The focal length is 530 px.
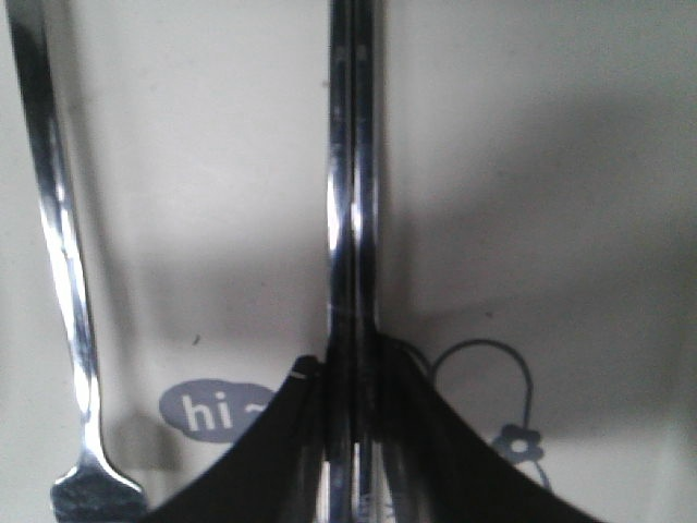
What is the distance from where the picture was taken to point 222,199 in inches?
4.56

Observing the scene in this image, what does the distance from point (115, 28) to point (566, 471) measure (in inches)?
5.47

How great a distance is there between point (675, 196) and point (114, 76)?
115 mm

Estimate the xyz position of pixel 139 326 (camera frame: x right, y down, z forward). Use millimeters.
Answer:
(-48, 18, 127)

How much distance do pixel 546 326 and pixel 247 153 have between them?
7.5 cm

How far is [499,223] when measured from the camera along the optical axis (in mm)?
112

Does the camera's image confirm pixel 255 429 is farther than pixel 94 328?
No

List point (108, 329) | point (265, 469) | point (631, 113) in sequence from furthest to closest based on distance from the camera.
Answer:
point (108, 329) → point (631, 113) → point (265, 469)

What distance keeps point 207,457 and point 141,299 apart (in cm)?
4.4

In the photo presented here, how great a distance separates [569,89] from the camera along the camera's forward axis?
0.104m

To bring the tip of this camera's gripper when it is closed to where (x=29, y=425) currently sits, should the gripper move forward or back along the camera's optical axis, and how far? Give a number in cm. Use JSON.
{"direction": "forward", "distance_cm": 2.1}

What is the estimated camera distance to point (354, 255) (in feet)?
0.380

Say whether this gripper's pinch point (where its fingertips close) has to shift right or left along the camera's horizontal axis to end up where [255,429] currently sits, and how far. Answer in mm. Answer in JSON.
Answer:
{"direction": "left", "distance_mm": 17}

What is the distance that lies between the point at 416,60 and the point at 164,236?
0.065m

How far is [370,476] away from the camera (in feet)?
0.416

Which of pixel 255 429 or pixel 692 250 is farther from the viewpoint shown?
pixel 692 250

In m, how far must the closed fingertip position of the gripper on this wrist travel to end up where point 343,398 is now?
0.007

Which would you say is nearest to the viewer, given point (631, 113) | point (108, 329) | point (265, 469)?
point (265, 469)

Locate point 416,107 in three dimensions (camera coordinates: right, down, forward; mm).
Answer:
(14, -28, 107)

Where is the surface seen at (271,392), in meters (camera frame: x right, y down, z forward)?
(-0.018, 0.035, 0.129)

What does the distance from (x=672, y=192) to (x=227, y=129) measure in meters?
0.091

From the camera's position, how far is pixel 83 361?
12.5cm

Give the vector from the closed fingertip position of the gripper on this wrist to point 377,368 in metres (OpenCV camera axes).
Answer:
(0.004, -0.005, 0.004)

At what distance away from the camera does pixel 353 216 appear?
114 mm

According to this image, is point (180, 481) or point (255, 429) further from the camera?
point (180, 481)

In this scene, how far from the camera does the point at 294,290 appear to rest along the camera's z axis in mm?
121

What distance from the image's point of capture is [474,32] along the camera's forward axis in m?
0.102
